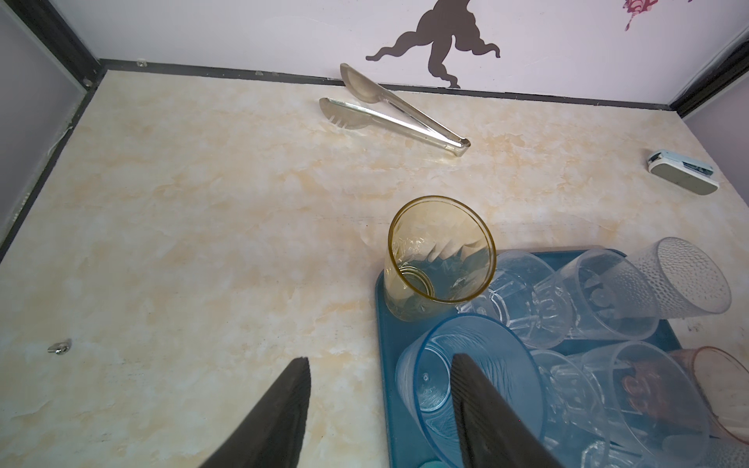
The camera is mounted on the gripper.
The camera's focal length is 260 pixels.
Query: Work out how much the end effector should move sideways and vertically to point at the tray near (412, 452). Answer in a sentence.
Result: Shift 1.3 inches right and 8.3 inches down.
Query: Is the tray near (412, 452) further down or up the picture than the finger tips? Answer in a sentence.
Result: In the picture, the tray near (412, 452) appears further down.
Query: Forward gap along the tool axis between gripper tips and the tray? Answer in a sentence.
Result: That'd be 2.8 inches.
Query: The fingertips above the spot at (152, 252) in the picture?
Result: No.
